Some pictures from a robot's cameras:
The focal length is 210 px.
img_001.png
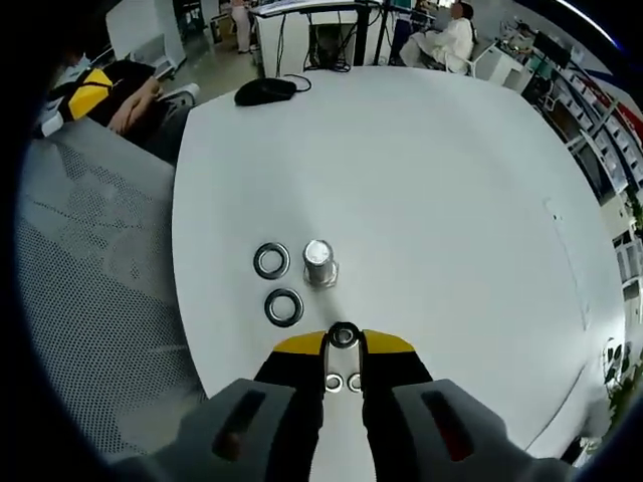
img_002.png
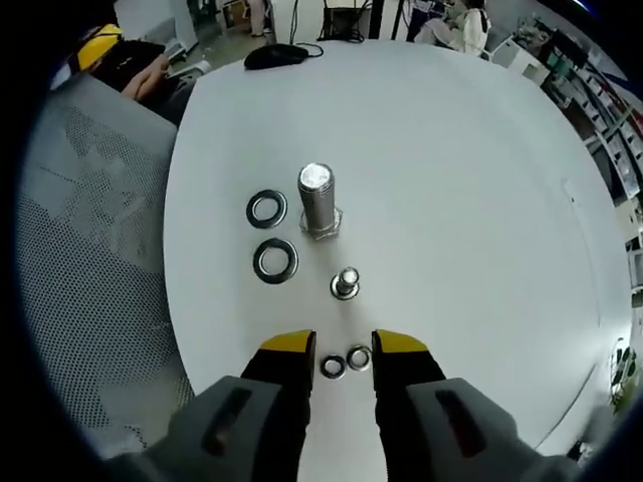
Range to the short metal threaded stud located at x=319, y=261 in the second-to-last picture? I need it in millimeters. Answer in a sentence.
The short metal threaded stud located at x=319, y=261 in the second-to-last picture lies at roughly 129 millimeters from the camera.
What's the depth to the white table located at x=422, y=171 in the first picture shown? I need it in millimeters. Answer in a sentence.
The scene depth at the white table located at x=422, y=171 in the first picture shown is 247 millimeters.
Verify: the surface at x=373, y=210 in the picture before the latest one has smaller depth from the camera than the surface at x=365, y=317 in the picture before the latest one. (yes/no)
no
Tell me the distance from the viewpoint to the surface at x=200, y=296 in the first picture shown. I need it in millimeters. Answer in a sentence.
In camera coordinates, the surface at x=200, y=296 in the first picture shown has a depth of 179 millimeters.
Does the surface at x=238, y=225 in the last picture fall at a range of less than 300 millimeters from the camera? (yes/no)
yes
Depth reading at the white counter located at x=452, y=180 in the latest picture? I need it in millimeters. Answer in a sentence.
In camera coordinates, the white counter located at x=452, y=180 in the latest picture has a depth of 185 millimeters.
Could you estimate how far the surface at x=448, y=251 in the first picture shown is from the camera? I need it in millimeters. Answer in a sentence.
The estimated depth of the surface at x=448, y=251 in the first picture shown from the camera is 207 millimeters.
